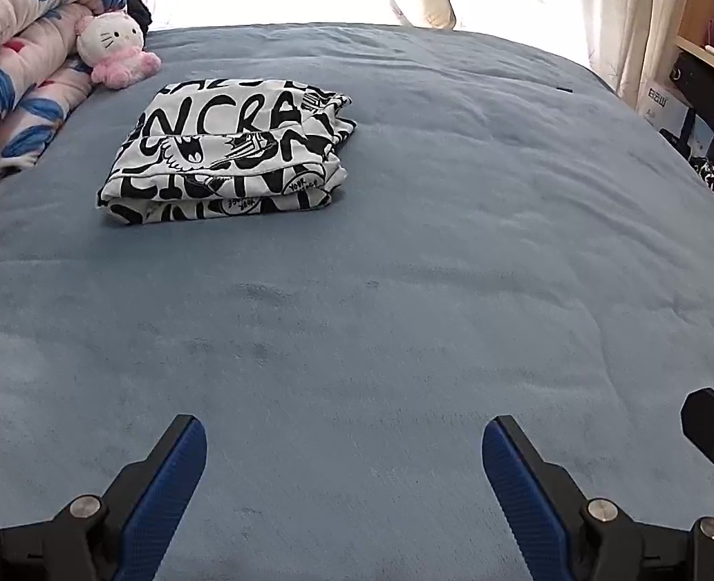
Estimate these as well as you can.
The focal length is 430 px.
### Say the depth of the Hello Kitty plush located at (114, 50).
The camera is 72.4 centimetres from the Hello Kitty plush located at (114, 50).

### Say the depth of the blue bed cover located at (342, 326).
The camera is 39.9 centimetres from the blue bed cover located at (342, 326).

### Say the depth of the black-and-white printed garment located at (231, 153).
The camera is 49.6 centimetres from the black-and-white printed garment located at (231, 153).

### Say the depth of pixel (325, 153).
The camera is 51.6 centimetres from pixel (325, 153).

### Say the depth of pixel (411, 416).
The camera is 33.6 centimetres from pixel (411, 416).

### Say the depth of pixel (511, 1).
The camera is 115.6 centimetres from pixel (511, 1).

